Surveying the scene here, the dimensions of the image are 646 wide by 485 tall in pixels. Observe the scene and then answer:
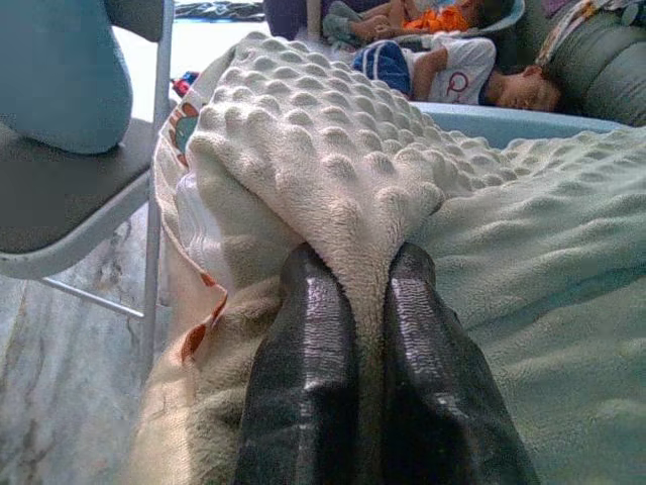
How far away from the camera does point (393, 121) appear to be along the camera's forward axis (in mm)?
185

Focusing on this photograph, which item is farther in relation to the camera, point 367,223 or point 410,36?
point 410,36

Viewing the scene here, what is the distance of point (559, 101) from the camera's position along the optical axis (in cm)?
102.6

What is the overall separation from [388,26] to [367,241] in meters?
1.515

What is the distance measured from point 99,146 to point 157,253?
0.196 m

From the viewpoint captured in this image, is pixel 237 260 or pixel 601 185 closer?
pixel 237 260

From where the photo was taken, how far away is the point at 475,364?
6.3 centimetres

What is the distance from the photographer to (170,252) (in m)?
0.137

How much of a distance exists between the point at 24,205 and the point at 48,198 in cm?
3.0

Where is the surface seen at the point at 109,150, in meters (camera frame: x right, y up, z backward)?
(-0.361, 0.158, -0.671)

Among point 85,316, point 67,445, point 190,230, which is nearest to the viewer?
point 190,230

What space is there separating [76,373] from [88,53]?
627 millimetres

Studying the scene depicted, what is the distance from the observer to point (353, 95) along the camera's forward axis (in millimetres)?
187

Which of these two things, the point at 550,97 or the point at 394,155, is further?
the point at 550,97

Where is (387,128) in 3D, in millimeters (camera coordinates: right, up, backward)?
(25, 49, -172)

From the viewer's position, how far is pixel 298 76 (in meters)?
0.190

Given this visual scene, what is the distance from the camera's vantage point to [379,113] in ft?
0.601

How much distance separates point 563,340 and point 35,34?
687 millimetres

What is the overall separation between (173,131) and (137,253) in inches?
37.44

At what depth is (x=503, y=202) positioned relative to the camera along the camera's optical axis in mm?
132

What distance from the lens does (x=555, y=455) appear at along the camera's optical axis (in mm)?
81

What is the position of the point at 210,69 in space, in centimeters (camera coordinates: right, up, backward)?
(-6.1, 9.1, -20.9)

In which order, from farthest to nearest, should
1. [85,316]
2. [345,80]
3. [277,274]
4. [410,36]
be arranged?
[410,36] > [85,316] > [345,80] > [277,274]
